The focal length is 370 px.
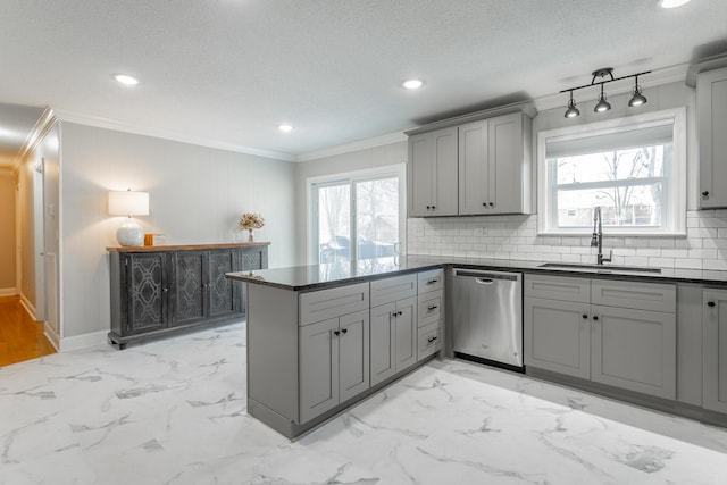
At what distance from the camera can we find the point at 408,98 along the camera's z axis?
3.44 meters

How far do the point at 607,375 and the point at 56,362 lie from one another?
15.5ft

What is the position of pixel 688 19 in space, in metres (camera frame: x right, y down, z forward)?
(1.92, -1.32, 2.18)

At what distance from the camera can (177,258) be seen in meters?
4.16

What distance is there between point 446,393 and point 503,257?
5.38ft

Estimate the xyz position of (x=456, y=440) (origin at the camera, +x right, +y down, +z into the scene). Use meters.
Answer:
(0.55, 1.17, 2.18)

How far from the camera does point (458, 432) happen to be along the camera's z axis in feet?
7.45

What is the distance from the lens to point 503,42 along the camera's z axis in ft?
7.98

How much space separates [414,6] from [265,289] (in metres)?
1.88

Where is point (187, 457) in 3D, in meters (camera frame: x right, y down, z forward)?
(-0.97, 1.18, 2.02)

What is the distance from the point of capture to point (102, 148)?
4.04 m

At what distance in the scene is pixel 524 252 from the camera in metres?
3.69

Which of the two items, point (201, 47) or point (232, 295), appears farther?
point (232, 295)

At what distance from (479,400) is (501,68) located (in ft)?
8.20

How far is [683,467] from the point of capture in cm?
193

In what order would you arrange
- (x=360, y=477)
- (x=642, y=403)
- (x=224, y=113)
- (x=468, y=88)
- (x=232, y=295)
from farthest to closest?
(x=232, y=295) > (x=224, y=113) > (x=468, y=88) > (x=642, y=403) > (x=360, y=477)

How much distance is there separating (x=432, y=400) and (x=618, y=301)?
152cm

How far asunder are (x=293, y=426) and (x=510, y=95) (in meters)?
3.24

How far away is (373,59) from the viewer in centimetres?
267

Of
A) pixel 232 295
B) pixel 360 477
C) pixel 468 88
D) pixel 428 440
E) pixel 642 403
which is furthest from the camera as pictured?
pixel 232 295

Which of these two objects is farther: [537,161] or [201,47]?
[537,161]

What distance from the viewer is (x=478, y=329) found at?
3.35 meters

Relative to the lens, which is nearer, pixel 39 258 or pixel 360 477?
pixel 360 477
